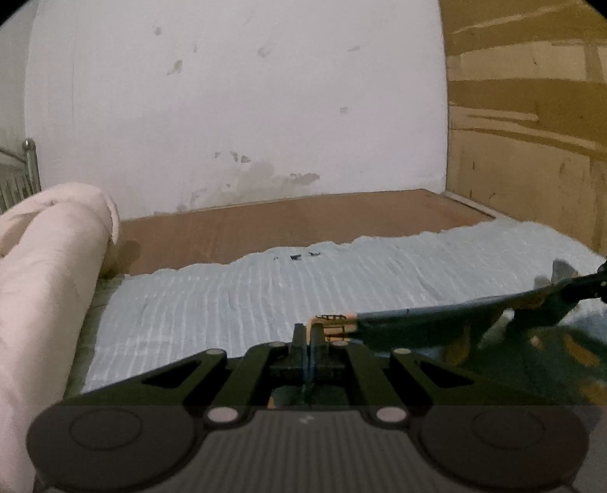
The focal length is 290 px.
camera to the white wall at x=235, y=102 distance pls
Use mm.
1165 mm
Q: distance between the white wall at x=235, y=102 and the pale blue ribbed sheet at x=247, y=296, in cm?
103.8 cm
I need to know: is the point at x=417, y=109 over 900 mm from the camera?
Yes
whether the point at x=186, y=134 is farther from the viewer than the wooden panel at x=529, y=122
Yes
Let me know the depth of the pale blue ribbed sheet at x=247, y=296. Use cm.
47.0 cm
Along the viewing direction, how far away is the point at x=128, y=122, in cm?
108.9 cm
